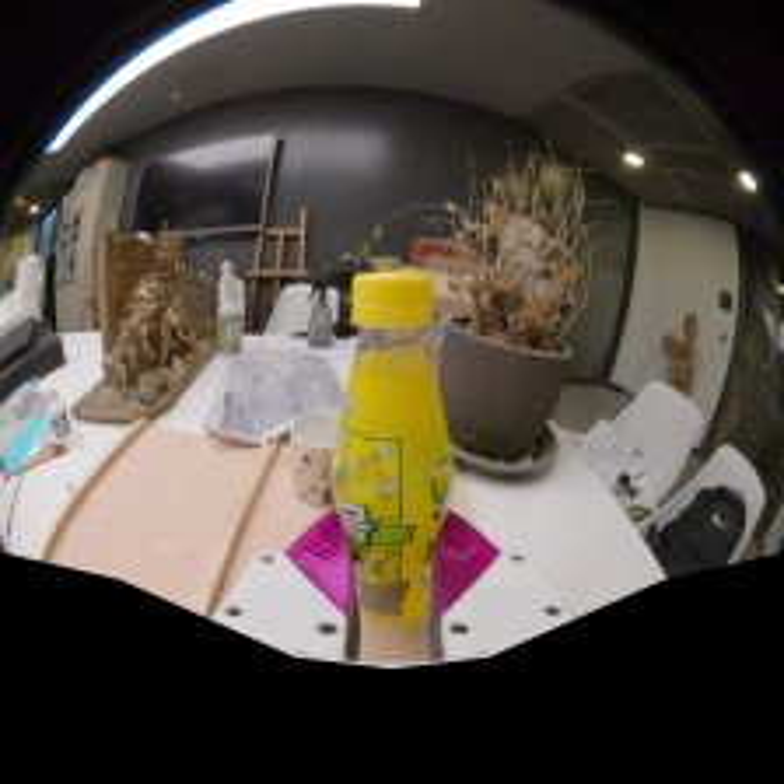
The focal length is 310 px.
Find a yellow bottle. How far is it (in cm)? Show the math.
Pixel: (393, 463)
Edges: (337, 448), (449, 448)
Apparent span = 449 - 337 = 112 px
Real span ≈ 4.2 cm
Distance from the camera = focal length × real span / apparent span = 310 × 4.2 / 112 = 11.6 cm
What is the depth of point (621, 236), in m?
2.48
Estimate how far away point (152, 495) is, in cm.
29.7
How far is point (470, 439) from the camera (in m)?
0.47
